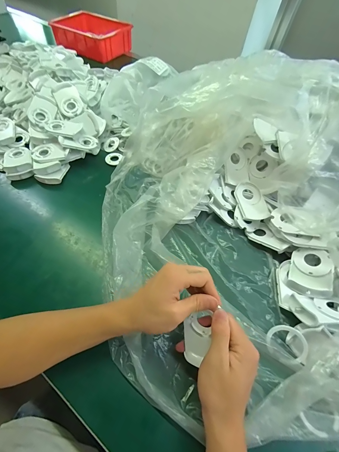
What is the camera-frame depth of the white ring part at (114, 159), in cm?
55.4
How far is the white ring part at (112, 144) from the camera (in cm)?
57.3
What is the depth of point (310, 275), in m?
0.351
